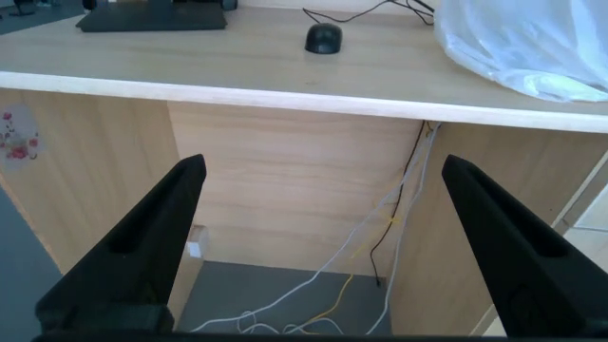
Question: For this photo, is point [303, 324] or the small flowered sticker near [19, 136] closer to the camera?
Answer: Should be the small flowered sticker near [19, 136].

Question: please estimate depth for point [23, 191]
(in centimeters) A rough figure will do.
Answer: Around 48 centimeters.

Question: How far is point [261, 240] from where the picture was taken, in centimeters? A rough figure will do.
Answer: The camera is 114 centimeters from point [261, 240].

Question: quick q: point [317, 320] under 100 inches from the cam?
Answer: yes

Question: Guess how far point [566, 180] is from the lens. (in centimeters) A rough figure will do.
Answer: 38 centimeters.

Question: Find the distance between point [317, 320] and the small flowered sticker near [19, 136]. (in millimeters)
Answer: Roughly 940 millimeters in a straight line.

